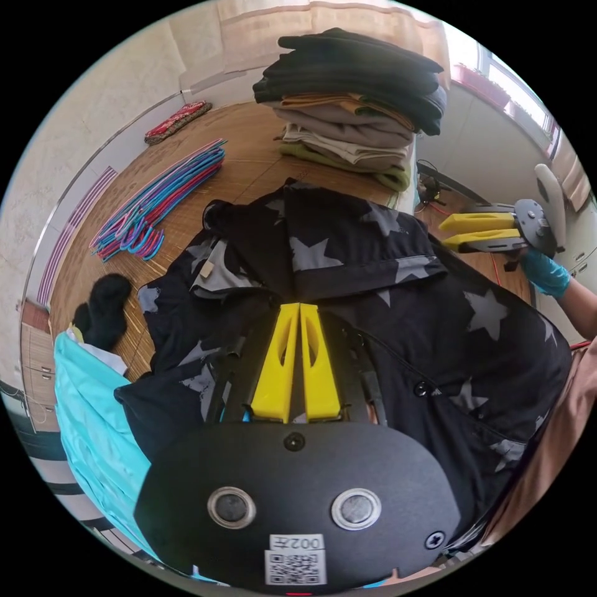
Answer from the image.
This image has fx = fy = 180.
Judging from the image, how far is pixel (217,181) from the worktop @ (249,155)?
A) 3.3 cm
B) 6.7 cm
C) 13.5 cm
C

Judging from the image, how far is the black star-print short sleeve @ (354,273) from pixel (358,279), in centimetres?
0.9 cm

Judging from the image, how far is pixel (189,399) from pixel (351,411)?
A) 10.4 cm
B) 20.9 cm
B

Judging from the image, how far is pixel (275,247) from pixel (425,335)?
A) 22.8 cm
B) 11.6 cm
A

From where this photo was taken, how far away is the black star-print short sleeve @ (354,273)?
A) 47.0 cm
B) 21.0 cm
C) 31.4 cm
B

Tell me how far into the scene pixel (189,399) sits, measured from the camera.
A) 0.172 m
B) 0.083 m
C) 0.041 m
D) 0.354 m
A

